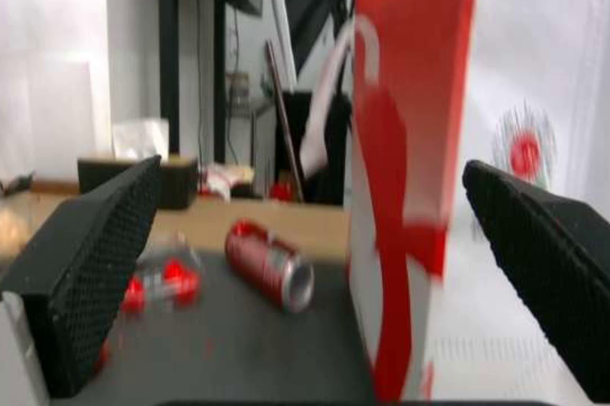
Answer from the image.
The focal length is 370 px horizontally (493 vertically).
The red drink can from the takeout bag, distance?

~0.268 m.

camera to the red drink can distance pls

~0.467 m.

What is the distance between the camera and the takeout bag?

~0.238 m.

